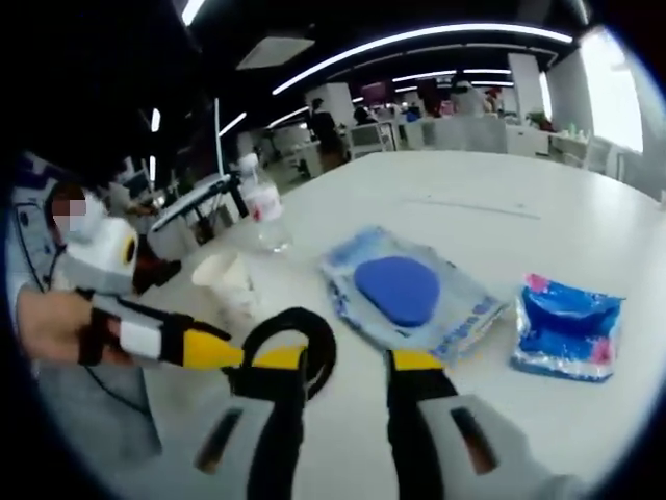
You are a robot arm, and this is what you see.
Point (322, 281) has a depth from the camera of 27.9 cm.
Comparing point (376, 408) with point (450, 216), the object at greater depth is point (450, 216).
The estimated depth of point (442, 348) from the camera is 14.3 cm.
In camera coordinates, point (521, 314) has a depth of 12.8 cm.
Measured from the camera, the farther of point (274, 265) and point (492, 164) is point (492, 164).
